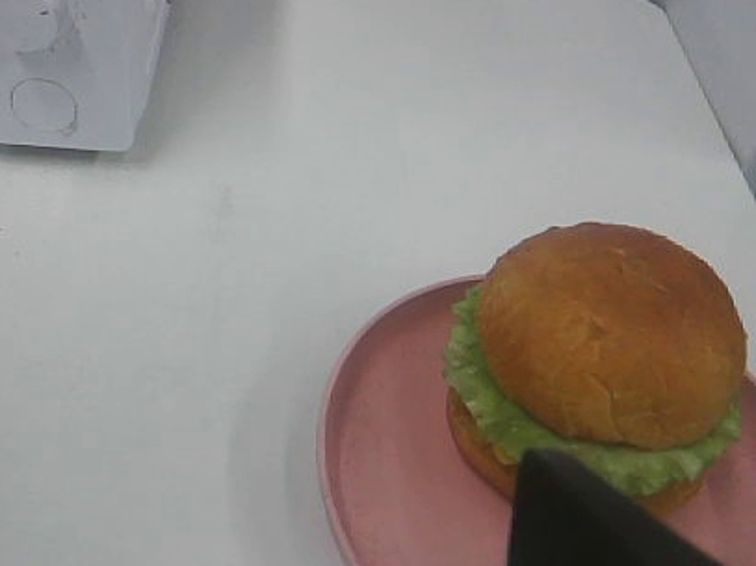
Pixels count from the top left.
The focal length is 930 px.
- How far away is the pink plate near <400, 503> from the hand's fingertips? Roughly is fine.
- 0.27 metres
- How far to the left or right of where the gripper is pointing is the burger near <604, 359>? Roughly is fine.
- right 0.13 metres
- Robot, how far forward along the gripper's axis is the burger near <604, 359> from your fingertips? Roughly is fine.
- 0.19 metres
